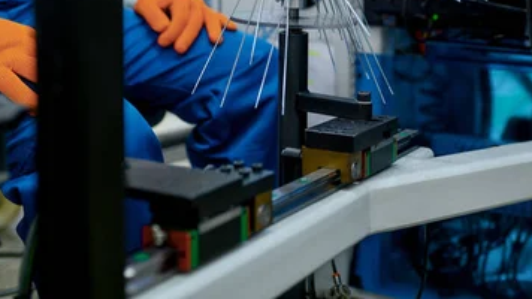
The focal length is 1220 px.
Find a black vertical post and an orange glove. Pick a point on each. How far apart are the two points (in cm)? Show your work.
Black vertical post: at (290, 100), depth ≈ 171.0 cm
Orange glove: at (178, 14), depth ≈ 206.6 cm
Offset across the image ≈ 25.4 cm
Depth offset = 206.6 - 171.0 = 35.6 cm
Distance = sqrt(offset across the image^2 + depth offset^2) = sqrt(25.4^2 + 35.6^2) = 43.7 cm
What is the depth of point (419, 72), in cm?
239.1
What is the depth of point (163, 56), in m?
2.061
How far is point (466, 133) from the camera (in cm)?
242.6
